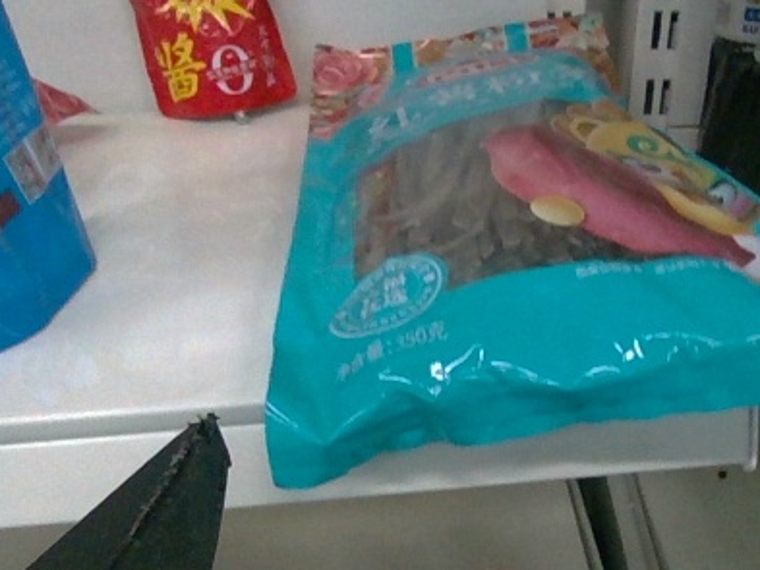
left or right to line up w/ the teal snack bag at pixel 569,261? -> right
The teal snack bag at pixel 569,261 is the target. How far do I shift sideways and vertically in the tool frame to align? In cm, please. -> right: 2.5 cm / down: 5.5 cm
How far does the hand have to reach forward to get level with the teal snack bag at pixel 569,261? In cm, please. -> 15.2 cm
